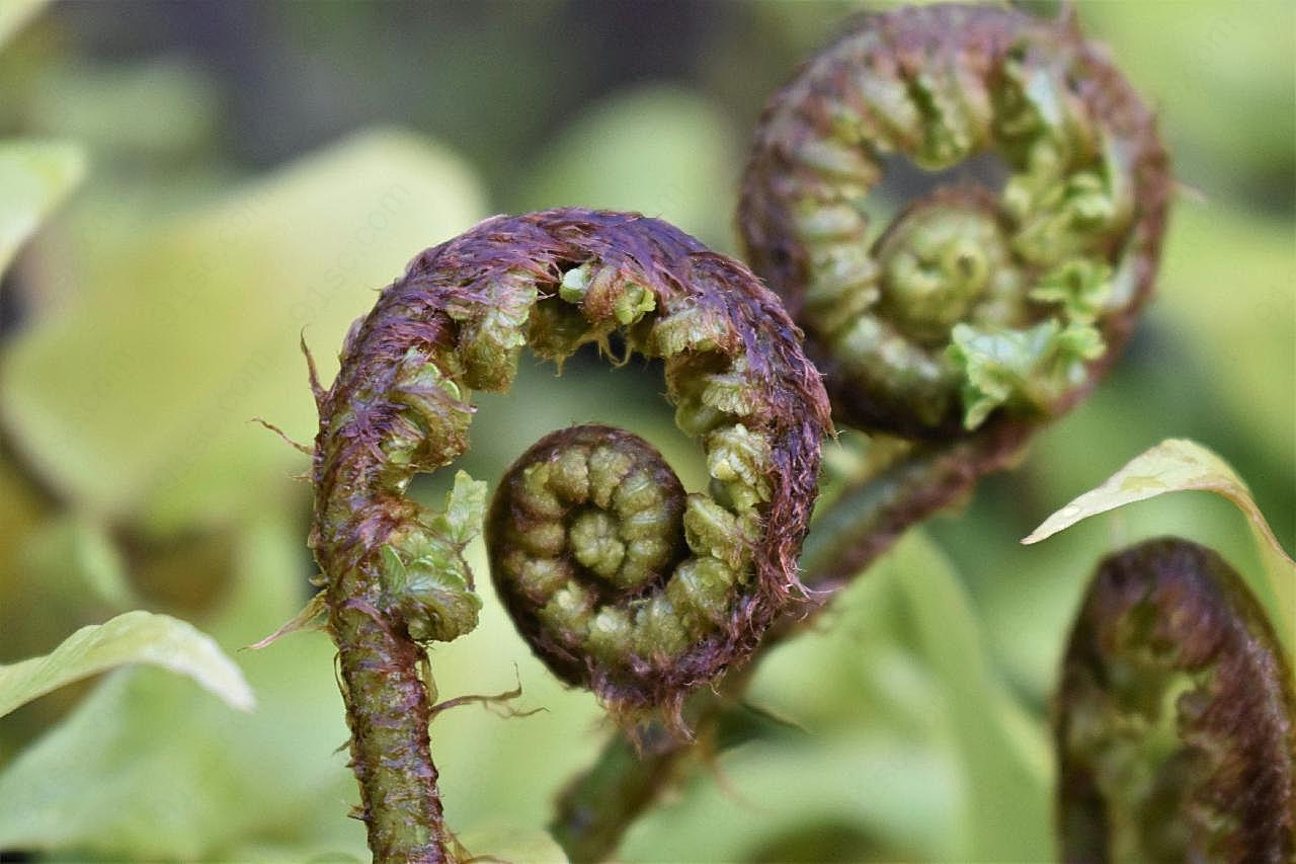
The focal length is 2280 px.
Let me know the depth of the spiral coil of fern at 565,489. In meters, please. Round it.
About 0.14 meters
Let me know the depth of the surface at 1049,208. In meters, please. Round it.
About 0.16 meters
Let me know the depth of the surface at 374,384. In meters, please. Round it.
About 0.14 meters
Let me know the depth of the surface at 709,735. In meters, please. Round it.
About 0.17 meters
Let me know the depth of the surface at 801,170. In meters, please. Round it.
About 0.16 meters
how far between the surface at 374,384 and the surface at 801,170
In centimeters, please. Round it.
About 4 centimeters
